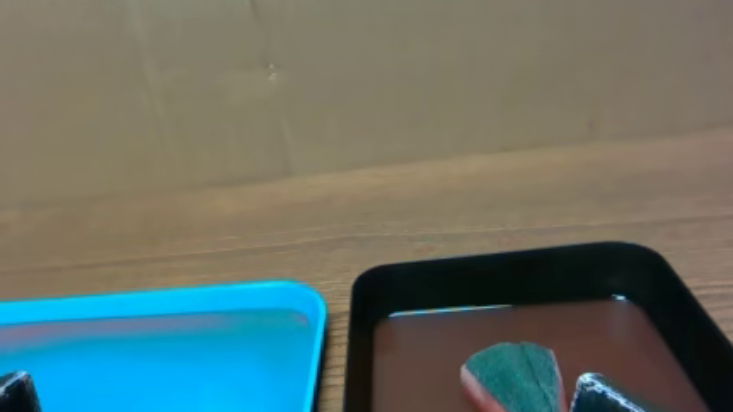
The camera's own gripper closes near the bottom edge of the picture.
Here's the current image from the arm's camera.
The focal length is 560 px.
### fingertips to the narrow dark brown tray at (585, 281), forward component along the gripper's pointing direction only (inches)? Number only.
9.1

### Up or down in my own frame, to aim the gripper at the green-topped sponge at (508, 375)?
down

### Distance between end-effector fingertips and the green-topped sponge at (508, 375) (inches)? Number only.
8.9

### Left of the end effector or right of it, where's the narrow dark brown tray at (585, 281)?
right

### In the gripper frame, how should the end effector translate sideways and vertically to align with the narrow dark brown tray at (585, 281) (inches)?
right by 7.1, then down by 4.9

